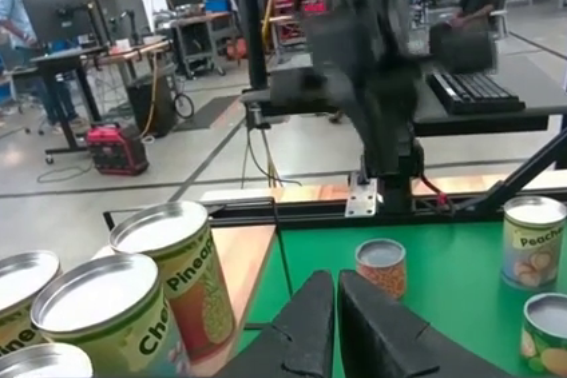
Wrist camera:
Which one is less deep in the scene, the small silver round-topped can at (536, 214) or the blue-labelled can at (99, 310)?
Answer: blue-labelled can
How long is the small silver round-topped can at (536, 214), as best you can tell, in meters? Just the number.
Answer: 0.11
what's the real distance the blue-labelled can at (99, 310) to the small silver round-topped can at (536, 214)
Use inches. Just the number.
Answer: 19
